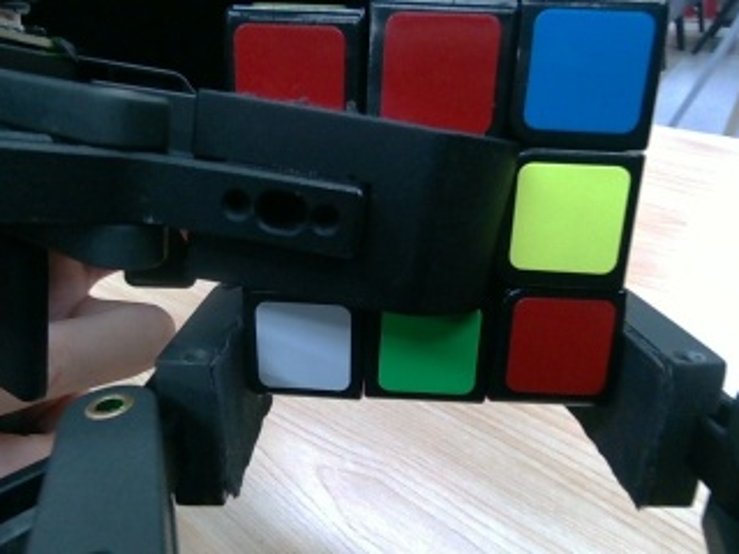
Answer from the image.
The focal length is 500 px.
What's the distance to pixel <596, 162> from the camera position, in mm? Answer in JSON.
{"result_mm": 66}
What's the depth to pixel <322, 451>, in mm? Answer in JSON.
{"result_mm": 215}
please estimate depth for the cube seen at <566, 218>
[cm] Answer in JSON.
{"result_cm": 6.9}
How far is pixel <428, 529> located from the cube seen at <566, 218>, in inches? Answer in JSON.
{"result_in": 6.1}
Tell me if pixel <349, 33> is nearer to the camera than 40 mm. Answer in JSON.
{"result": false}
